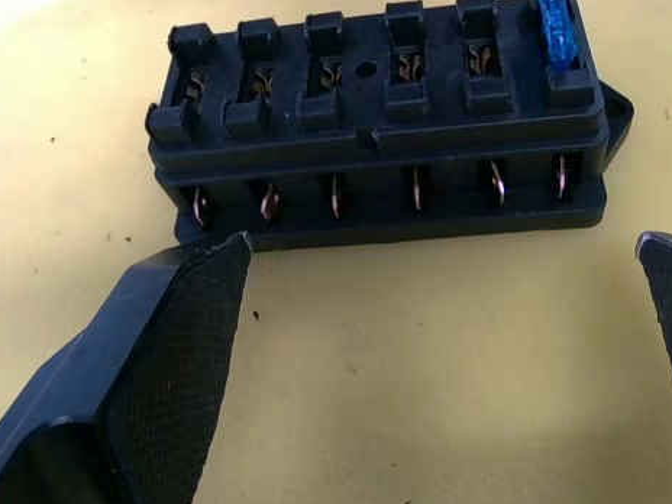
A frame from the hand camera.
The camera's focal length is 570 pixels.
**What would you say the width of the black fuse box is?
a. 5.6 inches
b. 3.3 inches
c. 2.0 inches
d. 1.2 inches**
c

**What size is the black fuse box along its longest edge?
a. 4.0 inches
b. 7.7 inches
c. 2.1 inches**
a

**What is the depth value of the black fuse box?
a. 17.5 inches
b. 4.2 inches
c. 35.5 inches
d. 8.6 inches**
b

